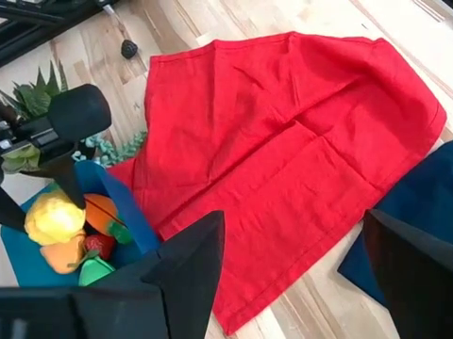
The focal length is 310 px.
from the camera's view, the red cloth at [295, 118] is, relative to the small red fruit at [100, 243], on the right.
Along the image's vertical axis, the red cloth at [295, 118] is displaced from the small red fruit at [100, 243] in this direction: up.
